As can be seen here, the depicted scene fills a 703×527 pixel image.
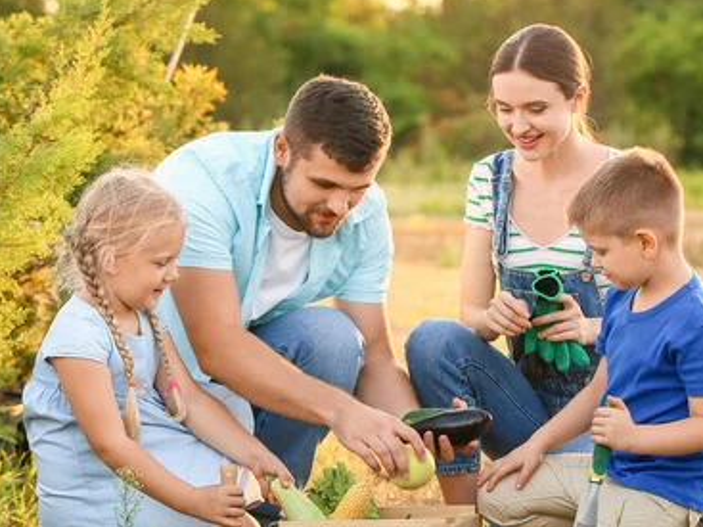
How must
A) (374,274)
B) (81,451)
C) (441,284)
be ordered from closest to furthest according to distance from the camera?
(81,451) < (374,274) < (441,284)

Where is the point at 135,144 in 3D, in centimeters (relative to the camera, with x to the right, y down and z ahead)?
(-86, -47, 591)

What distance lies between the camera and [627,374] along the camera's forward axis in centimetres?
412

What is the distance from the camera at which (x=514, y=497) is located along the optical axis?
173 inches

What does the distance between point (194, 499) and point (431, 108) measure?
34.7 m

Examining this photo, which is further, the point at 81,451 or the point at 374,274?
the point at 374,274

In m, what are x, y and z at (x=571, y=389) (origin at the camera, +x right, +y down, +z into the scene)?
(0.71, 0.41, 4.80)

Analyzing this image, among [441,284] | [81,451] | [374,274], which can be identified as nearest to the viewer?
[81,451]

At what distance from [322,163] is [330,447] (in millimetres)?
2272

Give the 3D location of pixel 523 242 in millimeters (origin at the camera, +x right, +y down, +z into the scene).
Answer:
(564, -69, 4888)

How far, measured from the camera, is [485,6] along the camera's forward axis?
3811 cm

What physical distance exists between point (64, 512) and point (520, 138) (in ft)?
6.04

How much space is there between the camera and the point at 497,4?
3789cm

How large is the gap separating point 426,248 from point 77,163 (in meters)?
11.9

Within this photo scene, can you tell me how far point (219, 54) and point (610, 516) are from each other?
29.0 meters

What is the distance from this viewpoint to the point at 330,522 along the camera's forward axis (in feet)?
12.8

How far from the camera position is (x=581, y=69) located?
476 cm

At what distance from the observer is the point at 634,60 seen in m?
36.1

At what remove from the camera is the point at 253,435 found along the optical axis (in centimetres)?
448

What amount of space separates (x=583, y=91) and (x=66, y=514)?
2121mm

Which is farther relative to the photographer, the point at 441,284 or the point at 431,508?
the point at 441,284

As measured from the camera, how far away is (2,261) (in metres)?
4.56

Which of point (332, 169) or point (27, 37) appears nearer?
point (332, 169)
